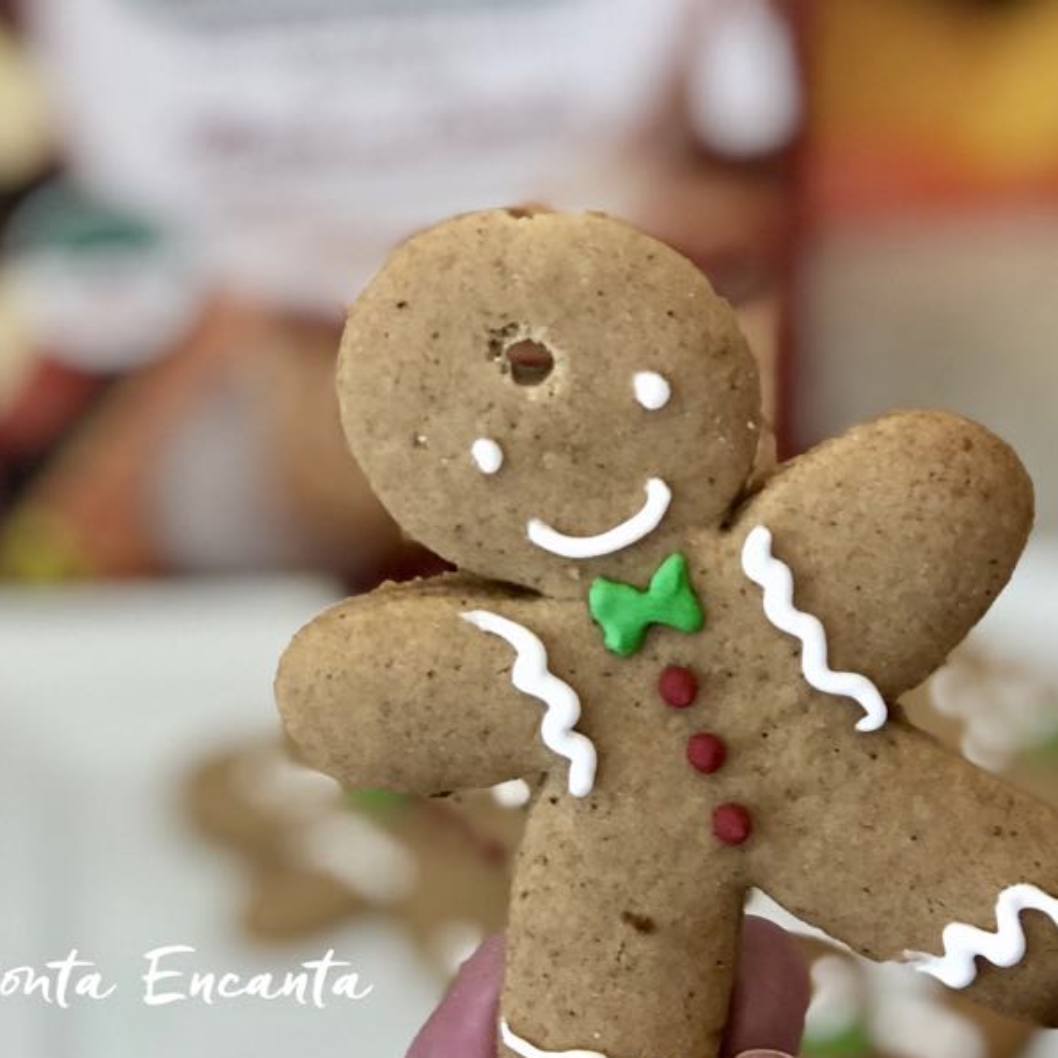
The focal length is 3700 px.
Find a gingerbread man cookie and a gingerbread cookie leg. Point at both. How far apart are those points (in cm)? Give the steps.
Gingerbread man cookie: pixel (682, 673), depth ≈ 36.2 cm
Gingerbread cookie leg: pixel (968, 884), depth ≈ 36.0 cm
Difference across the image ≈ 3.5 cm
Depth difference = 36.2 - 36.0 = 0.2 cm
Total distance = √(difference across the image² + depth difference²) = √(3.5² + 0.2²) = 3.5 cm
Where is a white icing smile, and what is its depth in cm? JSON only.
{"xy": [609, 535], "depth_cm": 35.7}
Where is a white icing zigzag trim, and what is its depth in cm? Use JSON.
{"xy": [1012, 936], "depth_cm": 35.8}
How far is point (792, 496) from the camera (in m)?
0.358
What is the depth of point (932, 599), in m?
0.356
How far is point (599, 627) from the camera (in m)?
0.362
